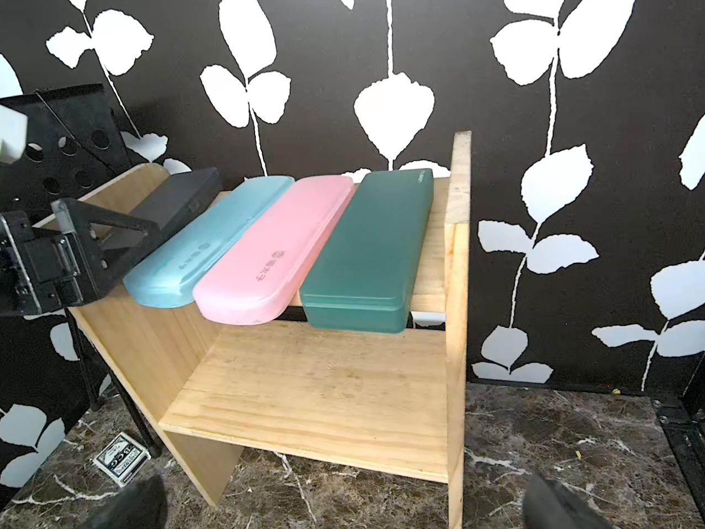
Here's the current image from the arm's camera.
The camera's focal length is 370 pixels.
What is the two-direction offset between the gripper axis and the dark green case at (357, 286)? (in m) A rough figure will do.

0.01 m right, 0.02 m down

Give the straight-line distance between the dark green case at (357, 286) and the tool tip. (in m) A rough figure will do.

0.15 m

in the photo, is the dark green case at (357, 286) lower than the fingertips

no

